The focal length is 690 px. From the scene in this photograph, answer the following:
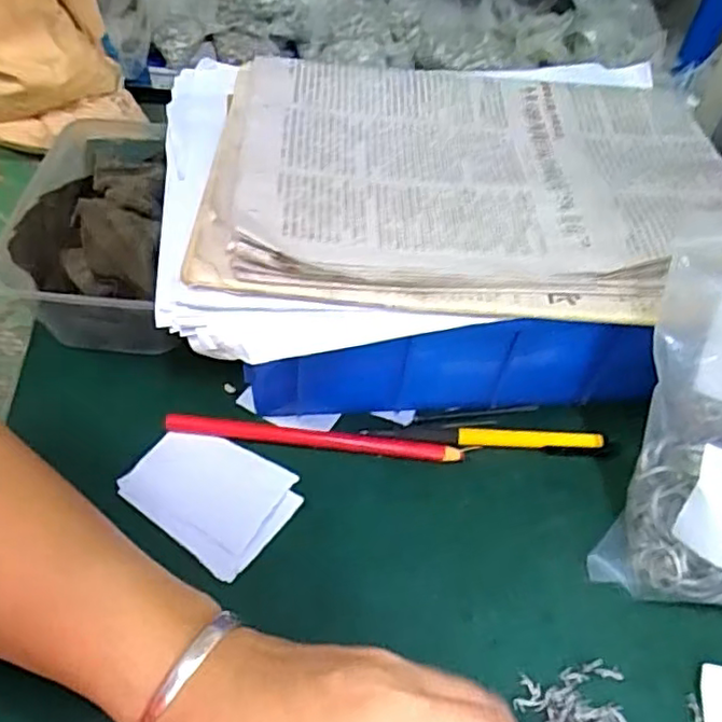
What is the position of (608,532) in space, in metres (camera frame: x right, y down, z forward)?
(0.125, 0.087, 0.347)

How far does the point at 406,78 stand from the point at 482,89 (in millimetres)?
50

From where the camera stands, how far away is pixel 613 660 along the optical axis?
0.308 metres

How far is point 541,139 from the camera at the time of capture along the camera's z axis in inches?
15.77

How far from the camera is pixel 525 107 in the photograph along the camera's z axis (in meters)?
0.419

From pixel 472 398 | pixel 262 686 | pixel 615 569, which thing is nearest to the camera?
pixel 262 686

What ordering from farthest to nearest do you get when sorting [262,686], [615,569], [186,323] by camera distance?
[615,569] → [186,323] → [262,686]

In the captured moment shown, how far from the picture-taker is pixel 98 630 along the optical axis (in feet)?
0.746

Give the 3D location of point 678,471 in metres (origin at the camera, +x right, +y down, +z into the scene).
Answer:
(0.148, 0.052, 0.320)

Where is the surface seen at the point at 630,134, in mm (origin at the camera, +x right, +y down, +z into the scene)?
(159, -133, 410)

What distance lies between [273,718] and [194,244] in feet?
0.651

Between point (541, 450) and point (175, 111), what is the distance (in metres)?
0.284

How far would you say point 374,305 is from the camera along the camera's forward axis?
308mm

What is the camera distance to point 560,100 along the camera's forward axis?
1.407 feet

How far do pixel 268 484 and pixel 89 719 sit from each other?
0.420ft

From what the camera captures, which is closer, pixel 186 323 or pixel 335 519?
pixel 186 323

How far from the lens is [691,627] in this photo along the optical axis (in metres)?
0.321

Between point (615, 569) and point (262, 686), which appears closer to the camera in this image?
point (262, 686)

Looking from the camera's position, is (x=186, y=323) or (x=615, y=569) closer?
(x=186, y=323)

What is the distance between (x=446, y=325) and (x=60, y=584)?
7.34 inches

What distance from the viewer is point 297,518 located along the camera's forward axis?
33.8cm

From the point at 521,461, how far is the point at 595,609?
0.084m

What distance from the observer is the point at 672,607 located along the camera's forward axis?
12.85 inches
